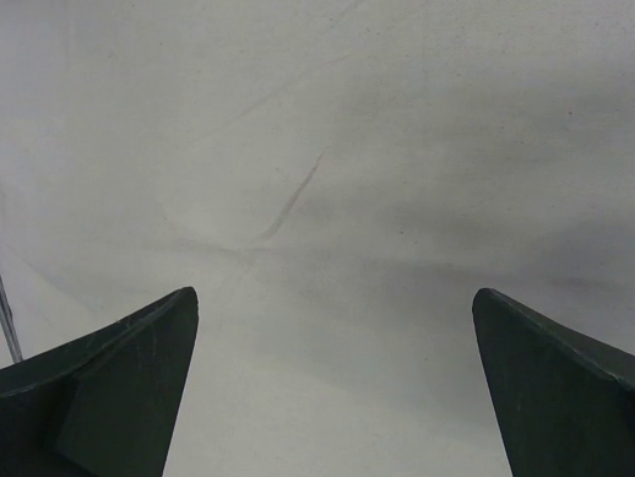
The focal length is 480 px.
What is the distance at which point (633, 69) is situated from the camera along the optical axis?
131mm

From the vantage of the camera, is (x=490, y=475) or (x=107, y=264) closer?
(x=490, y=475)

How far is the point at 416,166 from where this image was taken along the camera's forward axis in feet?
0.566

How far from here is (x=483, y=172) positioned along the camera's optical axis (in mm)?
161

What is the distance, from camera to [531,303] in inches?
6.51

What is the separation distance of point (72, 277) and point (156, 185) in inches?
4.24

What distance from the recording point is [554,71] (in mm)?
142

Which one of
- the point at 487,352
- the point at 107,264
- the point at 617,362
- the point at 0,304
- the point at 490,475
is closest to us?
the point at 617,362

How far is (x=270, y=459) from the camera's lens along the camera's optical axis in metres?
0.260

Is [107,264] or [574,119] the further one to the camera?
[107,264]

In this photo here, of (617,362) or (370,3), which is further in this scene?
(370,3)

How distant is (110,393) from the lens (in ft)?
0.312

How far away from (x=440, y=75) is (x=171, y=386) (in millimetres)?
126

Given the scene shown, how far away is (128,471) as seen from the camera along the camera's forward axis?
10.2cm

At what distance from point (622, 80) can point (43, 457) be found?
0.162 m

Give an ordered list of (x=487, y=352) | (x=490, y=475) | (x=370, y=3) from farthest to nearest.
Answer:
1. (x=490, y=475)
2. (x=370, y=3)
3. (x=487, y=352)

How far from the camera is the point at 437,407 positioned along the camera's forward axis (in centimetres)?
19.7

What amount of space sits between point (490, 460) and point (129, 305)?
0.208 metres

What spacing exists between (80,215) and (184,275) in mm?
81

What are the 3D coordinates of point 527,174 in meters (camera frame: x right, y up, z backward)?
(0.068, 0.021, -0.154)

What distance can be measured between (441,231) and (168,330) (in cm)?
10.0

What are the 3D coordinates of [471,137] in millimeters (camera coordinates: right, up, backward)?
(52, 34, -160)

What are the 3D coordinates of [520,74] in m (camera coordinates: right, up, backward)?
(0.063, 0.051, -0.146)
